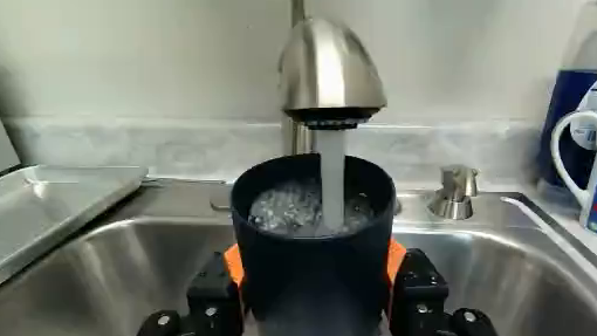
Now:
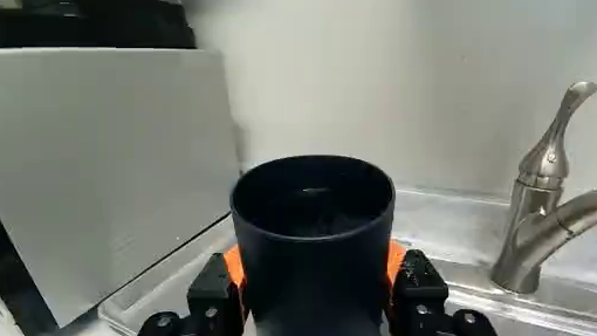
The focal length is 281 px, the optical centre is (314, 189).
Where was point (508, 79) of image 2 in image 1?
out of view
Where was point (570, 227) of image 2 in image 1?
hidden
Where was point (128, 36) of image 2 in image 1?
out of view
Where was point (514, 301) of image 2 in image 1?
hidden
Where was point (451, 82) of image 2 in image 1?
out of view
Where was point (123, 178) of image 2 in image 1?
out of view
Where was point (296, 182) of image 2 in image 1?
moved
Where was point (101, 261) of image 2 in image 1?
out of view
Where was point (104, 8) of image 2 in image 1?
out of view
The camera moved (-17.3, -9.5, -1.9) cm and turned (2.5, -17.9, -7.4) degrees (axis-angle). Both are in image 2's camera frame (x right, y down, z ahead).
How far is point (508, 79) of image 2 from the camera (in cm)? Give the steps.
Match in image 1: out of view, so can't triangulate
Depth by eye ≈ 39.0 cm
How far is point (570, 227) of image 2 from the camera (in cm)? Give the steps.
Match in image 1: hidden, so can't triangulate
Depth by eye ≈ 26.8 cm
